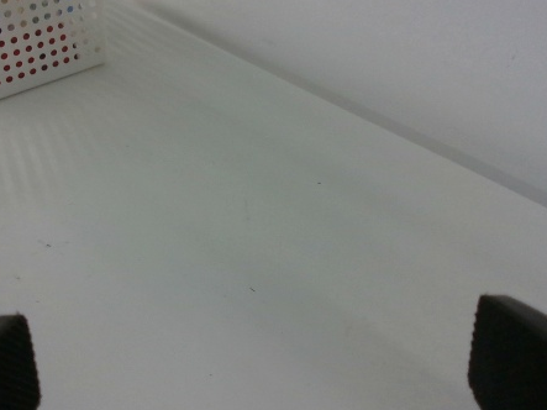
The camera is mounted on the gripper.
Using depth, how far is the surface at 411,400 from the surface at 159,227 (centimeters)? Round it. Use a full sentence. The 3D distance between the surface at 411,400 and the surface at 159,227 comes to 26 cm.
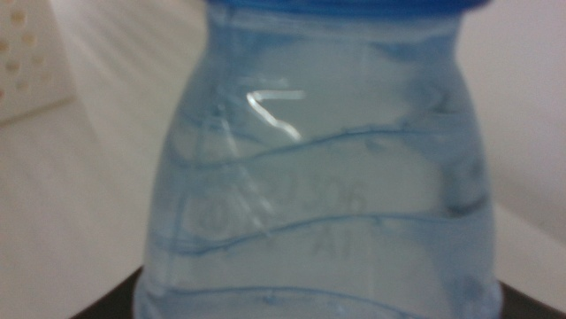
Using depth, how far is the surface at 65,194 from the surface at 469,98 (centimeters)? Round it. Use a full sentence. The 3D distance between the surface at 65,194 and the surface at 469,98 comes to 28 cm.
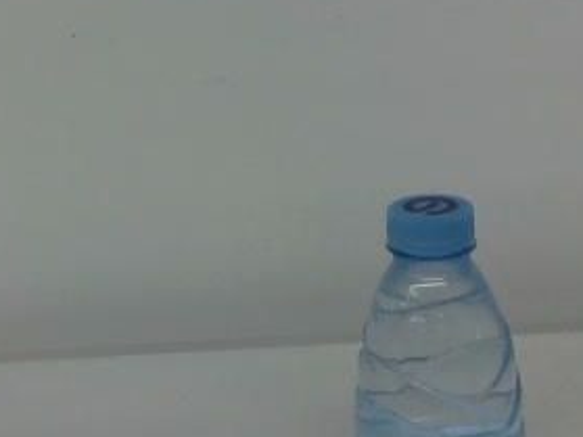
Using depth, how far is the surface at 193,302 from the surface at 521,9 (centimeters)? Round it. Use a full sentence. The 3D distance between the surface at 193,302 and the surface at 521,9 comes to 28 cm.
